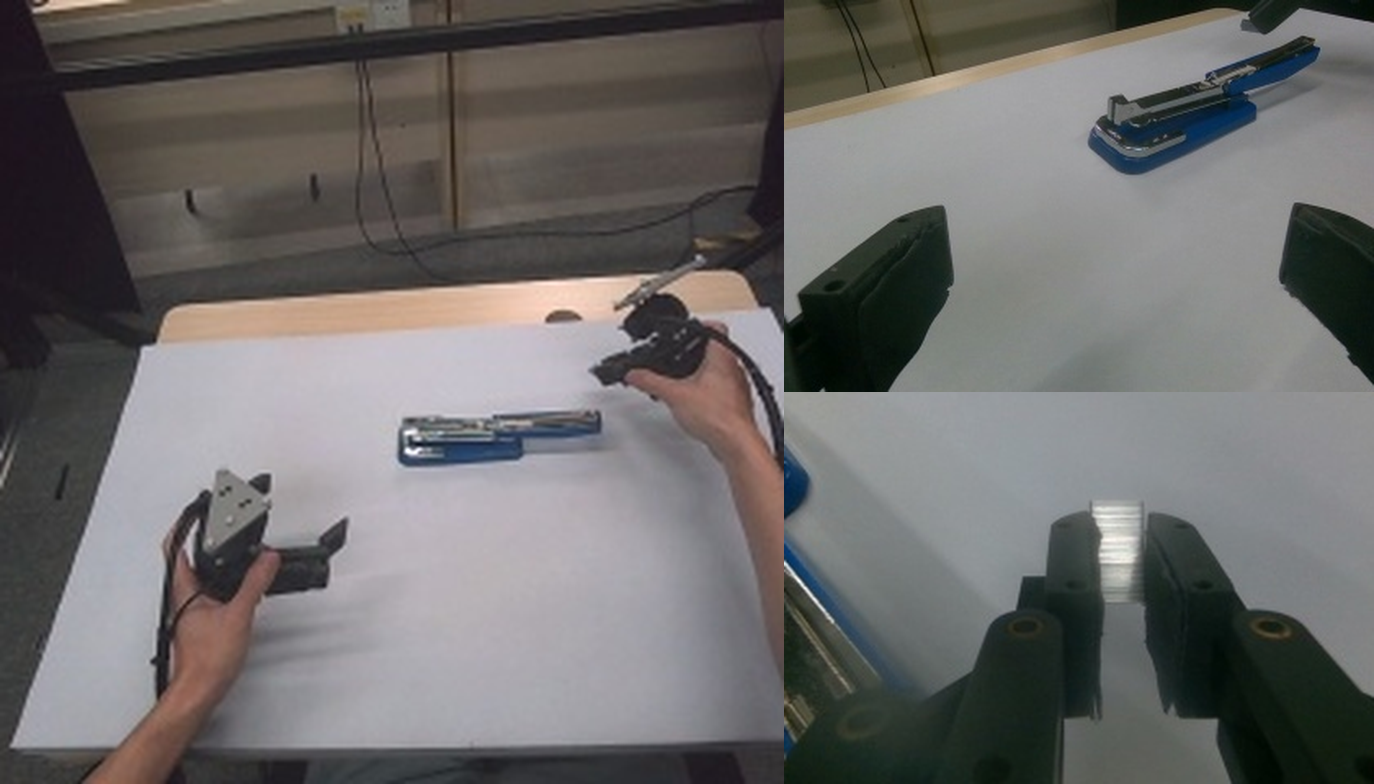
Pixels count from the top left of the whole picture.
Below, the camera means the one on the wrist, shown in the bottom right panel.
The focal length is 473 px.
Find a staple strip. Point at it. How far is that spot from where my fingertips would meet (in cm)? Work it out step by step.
Where the fingertips would meet: at (1113, 550), depth ≈ 11.2 cm
Staple strip: at (1116, 548), depth ≈ 9.4 cm
Ahead = object depth - fingertip depth = 9.4 - 11.2 = -1.8 cm
Right of the fingertips ≈ -0.1 cm
Down from the fingertips ≈ -0.1 cm
Straight-line distance = sqrt(ahead^2 + right^2 + down^2) = sqrt((-1.8)^2 + (-0.1)^2 + (-0.1)^2) = 1.8 cm
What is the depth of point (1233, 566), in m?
0.14
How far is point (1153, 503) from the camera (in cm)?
15.3
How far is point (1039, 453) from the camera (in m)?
0.16
